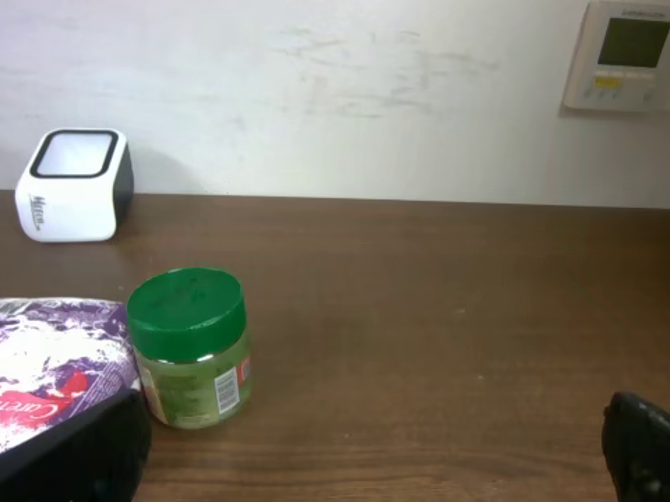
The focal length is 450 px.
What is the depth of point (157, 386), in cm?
26.8
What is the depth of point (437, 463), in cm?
27.8
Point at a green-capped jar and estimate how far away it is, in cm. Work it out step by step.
Pixel: (187, 304)
Edge pixels: (180, 269), (201, 428)
Size in pixels = sqrt((201 - 180)**2 + (428 - 269)**2) = 160 px
True size ~ 10.1 cm
Depth = focal length * true size / size in pixels = 450 * 10.1 / 160 = 28.4 cm
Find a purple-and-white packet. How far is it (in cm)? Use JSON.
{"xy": [30, 356], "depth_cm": 24.9}
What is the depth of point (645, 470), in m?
0.081
